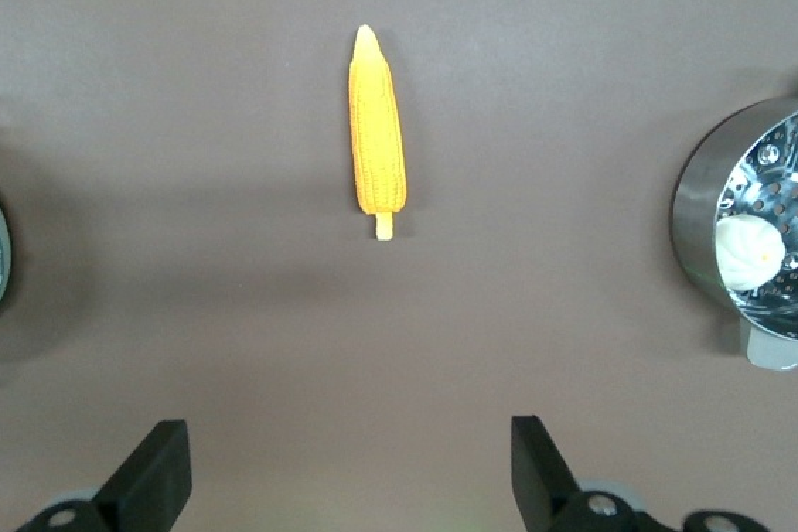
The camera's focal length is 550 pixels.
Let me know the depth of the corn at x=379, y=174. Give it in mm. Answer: 526 mm
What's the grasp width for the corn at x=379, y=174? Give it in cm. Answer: 4.6 cm
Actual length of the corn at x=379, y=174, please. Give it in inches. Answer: 8.3 in
